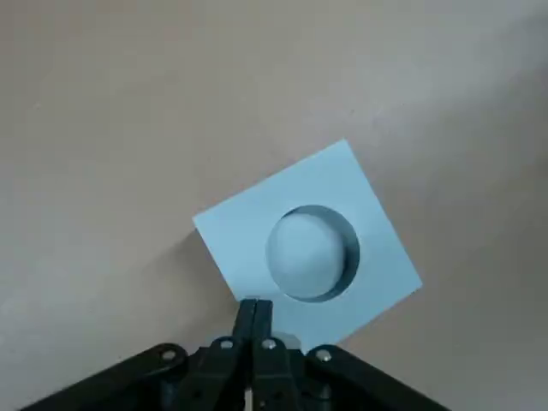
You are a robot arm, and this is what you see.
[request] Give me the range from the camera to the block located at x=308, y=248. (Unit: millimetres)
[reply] 183 mm
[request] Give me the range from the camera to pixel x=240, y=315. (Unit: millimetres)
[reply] 133 mm
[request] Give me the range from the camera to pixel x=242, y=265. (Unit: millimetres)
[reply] 162 mm
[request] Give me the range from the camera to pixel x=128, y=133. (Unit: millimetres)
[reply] 236 mm
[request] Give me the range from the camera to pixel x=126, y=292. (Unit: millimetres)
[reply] 229 mm
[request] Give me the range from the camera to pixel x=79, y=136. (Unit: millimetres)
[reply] 230 mm
